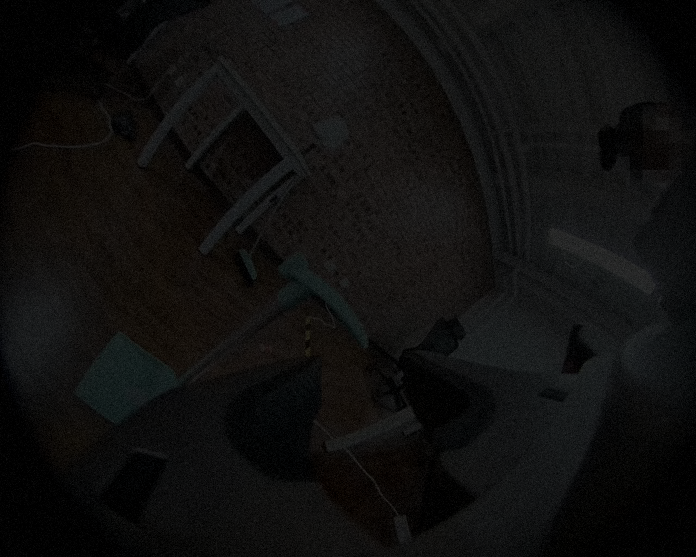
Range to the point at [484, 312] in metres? Approximately 2.07 m.
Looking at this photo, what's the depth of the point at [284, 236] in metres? 1.30 m or so.
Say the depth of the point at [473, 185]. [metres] About 1.48 m from the camera.
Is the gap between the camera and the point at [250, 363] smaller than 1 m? yes
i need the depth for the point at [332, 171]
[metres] The point at [332, 171] sits about 1.16 m away.
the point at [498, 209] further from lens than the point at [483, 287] no
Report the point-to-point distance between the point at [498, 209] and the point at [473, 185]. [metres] Straight line: 0.64 m.
